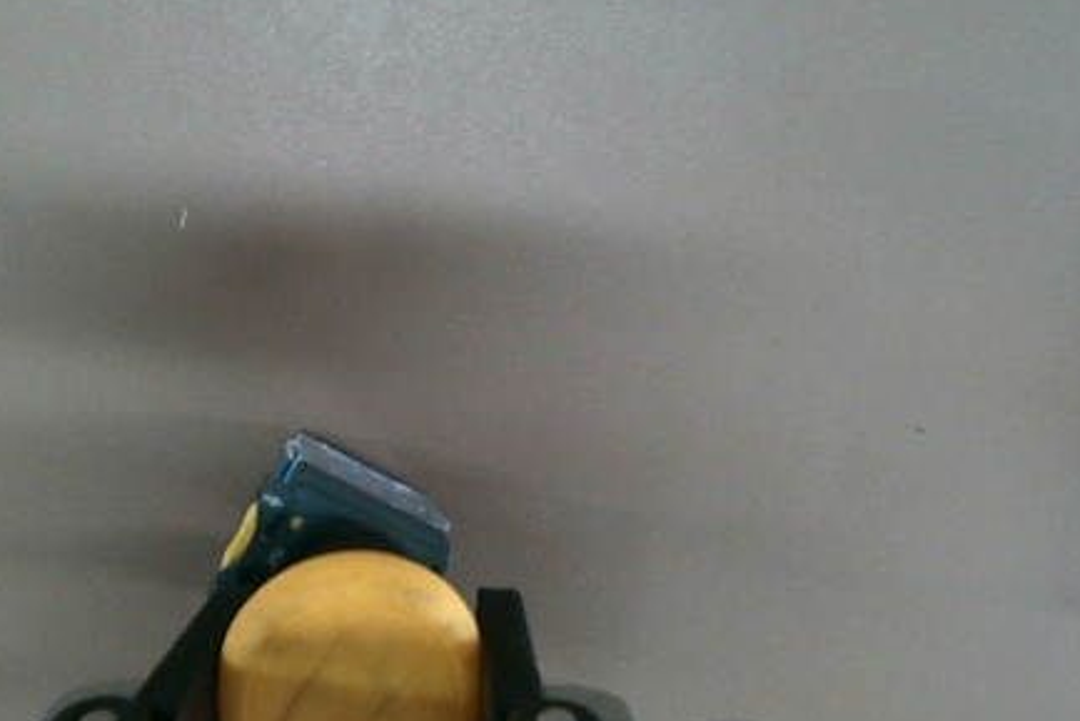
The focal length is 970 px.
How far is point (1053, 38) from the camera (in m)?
0.208
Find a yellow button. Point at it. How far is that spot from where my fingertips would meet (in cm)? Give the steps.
Where the fingertips would meet: at (369, 647), depth ≈ 16.4 cm
Yellow button: at (352, 659), depth ≈ 13.1 cm
Forward = object depth − fingertip depth = 13.1 − 16.4 = -3.3 cm
Right of the fingertips ≈ 0.0 cm
Down from the fingertips ≈ -1.0 cm
Straight-line distance = √(forward² + right² + down²) = √((-3.3)² + 0.0² + (-1.0)²) = 3.4 cm
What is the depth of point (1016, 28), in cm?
20.7
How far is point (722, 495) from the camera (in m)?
0.218
